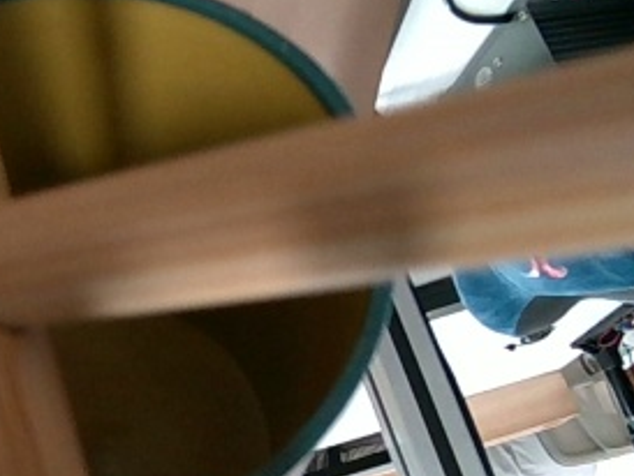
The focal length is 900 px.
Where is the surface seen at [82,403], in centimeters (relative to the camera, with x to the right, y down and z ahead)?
(-5.0, 3.5, 18.5)

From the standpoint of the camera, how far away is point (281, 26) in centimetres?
48.8

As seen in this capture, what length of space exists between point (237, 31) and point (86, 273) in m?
0.07

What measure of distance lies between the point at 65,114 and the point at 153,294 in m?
0.09

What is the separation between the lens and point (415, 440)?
0.54 m

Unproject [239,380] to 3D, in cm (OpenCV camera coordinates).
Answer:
(-1.7, 3.1, 19.4)

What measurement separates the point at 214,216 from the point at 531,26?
0.54 metres

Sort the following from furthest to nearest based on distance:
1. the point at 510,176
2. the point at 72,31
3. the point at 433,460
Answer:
the point at 433,460, the point at 72,31, the point at 510,176

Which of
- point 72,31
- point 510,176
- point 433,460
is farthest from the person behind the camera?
point 433,460

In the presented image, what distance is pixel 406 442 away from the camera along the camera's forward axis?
0.55 metres

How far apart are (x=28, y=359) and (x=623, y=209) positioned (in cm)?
4.2

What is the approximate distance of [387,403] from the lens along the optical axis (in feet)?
1.83

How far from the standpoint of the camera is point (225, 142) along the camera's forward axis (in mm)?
143

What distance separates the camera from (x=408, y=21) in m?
0.56

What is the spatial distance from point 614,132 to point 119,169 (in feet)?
0.38

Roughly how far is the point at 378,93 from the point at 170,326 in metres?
0.44

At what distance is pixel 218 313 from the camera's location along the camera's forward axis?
0.19 m

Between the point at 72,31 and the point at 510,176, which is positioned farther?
the point at 72,31

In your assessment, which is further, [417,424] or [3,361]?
[417,424]

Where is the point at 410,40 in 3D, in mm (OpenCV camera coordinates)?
(53, -116, 573)

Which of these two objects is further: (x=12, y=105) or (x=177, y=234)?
(x=12, y=105)

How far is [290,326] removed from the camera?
163 millimetres

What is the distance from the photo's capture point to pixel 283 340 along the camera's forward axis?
16.9 centimetres
